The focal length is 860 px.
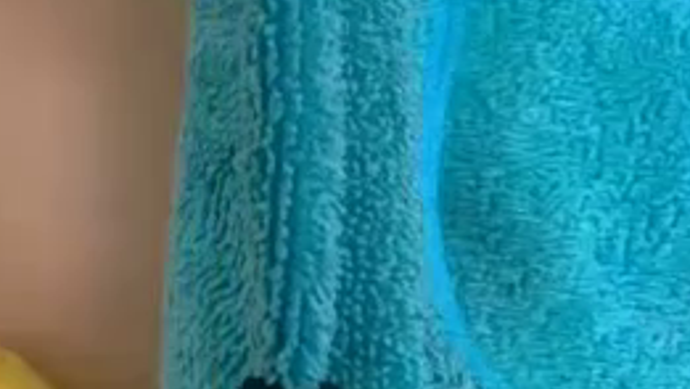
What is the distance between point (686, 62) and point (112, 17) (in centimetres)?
12.0

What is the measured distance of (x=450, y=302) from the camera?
0.556 ft

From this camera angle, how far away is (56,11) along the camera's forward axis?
14.6 centimetres

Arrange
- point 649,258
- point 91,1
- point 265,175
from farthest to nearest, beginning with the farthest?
point 649,258 → point 91,1 → point 265,175

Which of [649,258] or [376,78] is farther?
[649,258]

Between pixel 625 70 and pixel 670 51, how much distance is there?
12 mm

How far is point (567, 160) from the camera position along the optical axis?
18.4 centimetres

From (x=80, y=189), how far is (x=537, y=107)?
9.2 cm

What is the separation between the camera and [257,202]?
0.115 m

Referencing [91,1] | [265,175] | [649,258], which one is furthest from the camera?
[649,258]

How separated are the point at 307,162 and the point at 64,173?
53 millimetres

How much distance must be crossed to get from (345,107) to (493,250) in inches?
2.44

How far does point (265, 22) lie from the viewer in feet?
0.399

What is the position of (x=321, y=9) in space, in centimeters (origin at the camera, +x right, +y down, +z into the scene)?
(-0.4, -2.6, 12.4)

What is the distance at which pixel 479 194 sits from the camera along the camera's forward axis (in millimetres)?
175

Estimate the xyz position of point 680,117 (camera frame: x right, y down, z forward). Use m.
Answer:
(0.069, -0.015, 0.194)

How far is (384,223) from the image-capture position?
0.126 metres

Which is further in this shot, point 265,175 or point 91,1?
point 91,1

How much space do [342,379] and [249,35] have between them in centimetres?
4.9

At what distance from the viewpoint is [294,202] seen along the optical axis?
0.379 ft

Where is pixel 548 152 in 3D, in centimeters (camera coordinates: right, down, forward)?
(4.0, -0.8, 18.2)

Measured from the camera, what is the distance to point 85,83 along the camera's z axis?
0.149 metres
